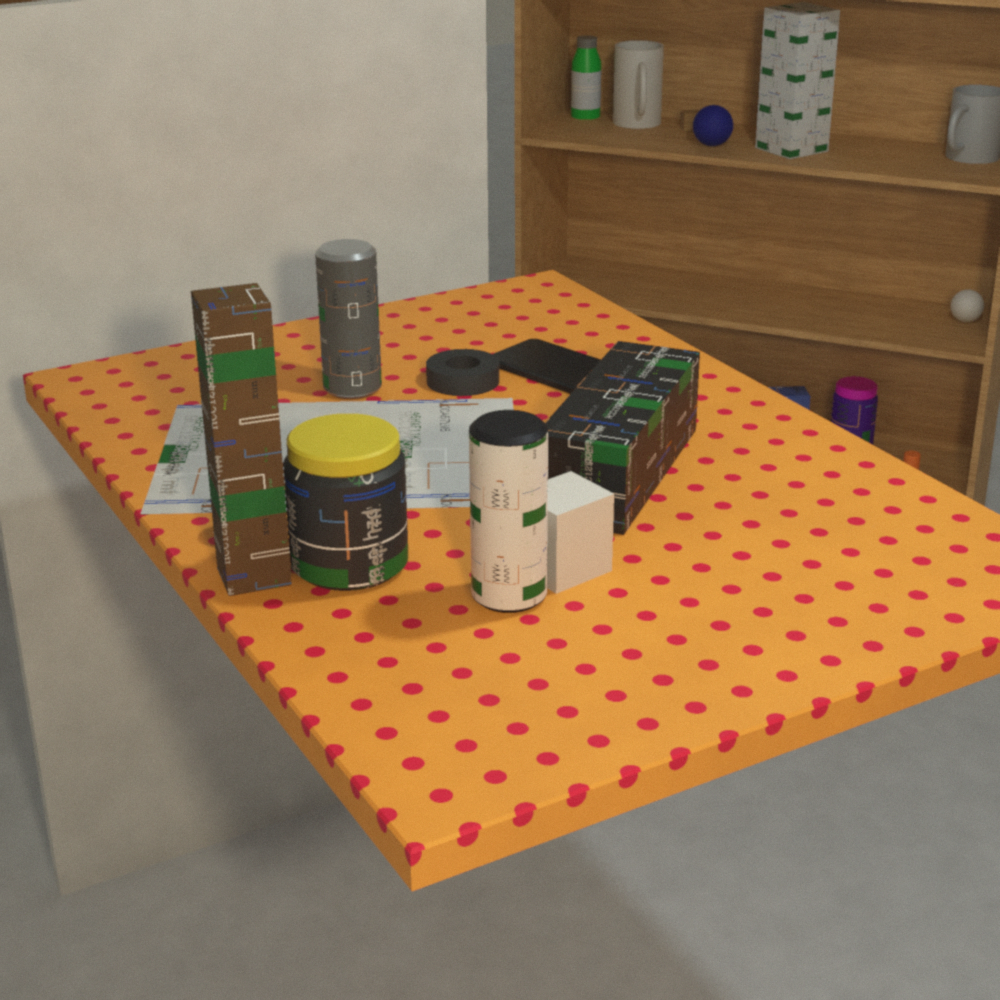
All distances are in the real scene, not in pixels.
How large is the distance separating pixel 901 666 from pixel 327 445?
41.4cm

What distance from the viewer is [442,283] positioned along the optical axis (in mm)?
1923

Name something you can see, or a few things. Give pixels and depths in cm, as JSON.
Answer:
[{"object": "box", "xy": [627, 423], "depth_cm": 125.4}]

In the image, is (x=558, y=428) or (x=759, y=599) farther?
(x=558, y=428)

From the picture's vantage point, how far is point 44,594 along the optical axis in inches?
71.89

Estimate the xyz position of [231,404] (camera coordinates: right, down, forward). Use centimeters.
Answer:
(-17.9, -6.4, 110.9)

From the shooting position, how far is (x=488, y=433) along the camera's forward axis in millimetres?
1094

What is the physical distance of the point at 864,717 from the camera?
107.4 cm

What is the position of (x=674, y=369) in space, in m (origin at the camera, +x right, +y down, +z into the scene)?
(0.142, -0.106, 1.348)

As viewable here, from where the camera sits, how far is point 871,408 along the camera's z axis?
2447 millimetres

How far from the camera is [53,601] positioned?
1835mm

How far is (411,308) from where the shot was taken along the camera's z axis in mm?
1687

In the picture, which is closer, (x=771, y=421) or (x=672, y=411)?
(x=672, y=411)

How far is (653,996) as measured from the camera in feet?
6.038

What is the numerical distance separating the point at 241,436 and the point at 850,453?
1.736ft

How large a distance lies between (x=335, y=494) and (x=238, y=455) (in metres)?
0.071

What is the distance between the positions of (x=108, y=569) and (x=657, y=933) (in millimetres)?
757
